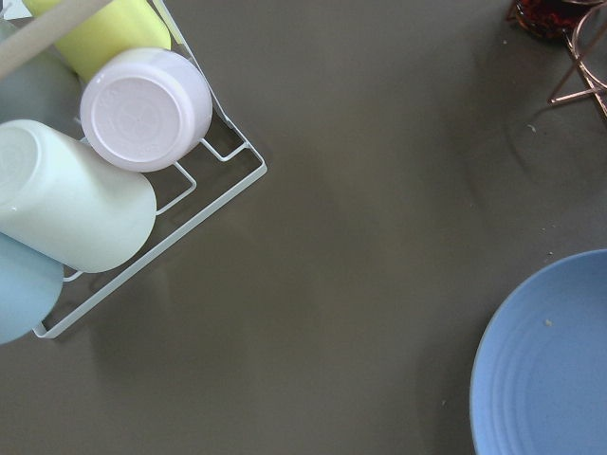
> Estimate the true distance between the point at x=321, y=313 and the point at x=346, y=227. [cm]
My estimate is 7.2 cm.
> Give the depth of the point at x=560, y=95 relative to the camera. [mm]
Roughly 374 mm from the viewpoint.
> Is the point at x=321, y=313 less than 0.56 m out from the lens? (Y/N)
Y
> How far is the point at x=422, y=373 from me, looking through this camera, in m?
Roughly 0.326 m from the viewpoint.
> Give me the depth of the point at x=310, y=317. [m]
Approximately 0.345 m.
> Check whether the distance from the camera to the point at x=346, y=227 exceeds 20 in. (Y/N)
N
